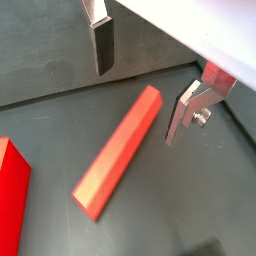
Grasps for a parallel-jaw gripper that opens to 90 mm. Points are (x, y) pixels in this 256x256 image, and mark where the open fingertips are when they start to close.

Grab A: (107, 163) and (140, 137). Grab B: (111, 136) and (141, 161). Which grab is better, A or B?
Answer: B

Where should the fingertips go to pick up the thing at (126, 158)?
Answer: [[106, 140], [144, 159]]

